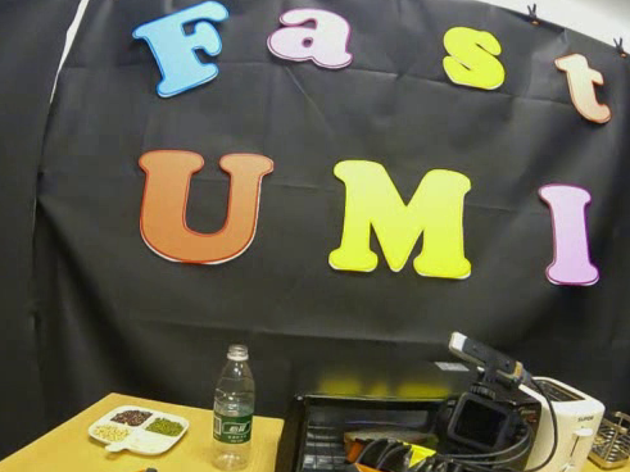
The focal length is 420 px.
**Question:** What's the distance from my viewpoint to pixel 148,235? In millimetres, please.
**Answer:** The depth is 858 mm.

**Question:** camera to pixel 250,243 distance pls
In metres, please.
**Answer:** 0.878 m from the camera.

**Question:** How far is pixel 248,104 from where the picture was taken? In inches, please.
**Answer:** Approximately 36.8 in.

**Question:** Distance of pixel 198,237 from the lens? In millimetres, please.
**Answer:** 869 mm, roughly.

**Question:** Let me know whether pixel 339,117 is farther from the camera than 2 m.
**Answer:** no

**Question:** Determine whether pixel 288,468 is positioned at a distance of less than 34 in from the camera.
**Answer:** yes

